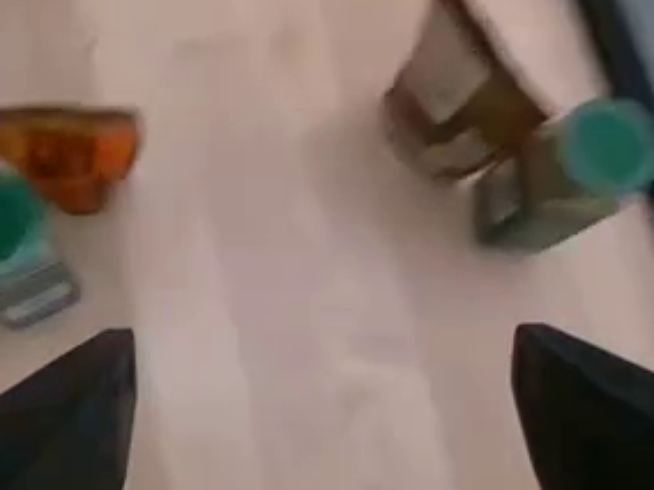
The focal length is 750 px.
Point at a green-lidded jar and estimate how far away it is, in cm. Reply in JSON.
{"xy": [592, 159], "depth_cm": 32.0}
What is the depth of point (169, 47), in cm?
43.0
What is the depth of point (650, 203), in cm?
43.2
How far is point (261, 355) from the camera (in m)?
0.387
